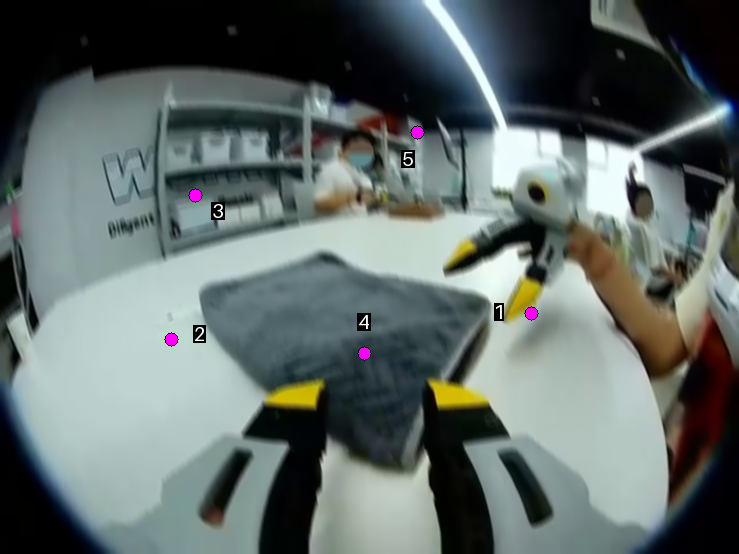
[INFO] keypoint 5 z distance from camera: 468.7 cm
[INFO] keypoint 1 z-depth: 27.9 cm
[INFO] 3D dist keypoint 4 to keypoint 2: 25.3 cm
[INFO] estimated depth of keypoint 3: 194.4 cm
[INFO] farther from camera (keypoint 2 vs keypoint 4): keypoint 2
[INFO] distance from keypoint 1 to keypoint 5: 551.6 cm
